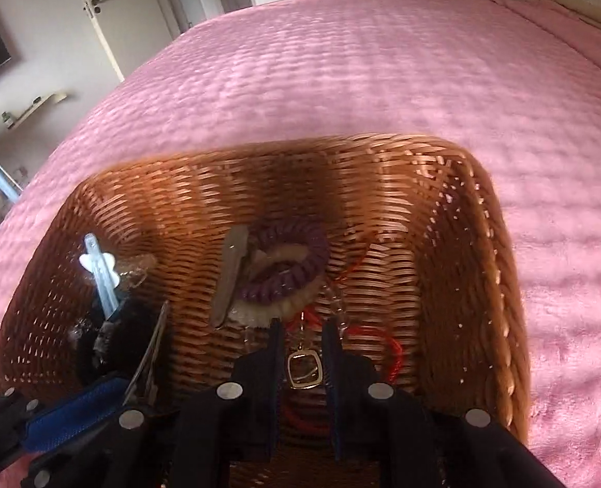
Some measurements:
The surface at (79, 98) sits 144.7 cm from the camera.
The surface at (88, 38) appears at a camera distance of 136.5 cm.
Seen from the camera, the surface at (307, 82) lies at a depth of 35.8 cm.
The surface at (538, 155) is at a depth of 21.8 cm.
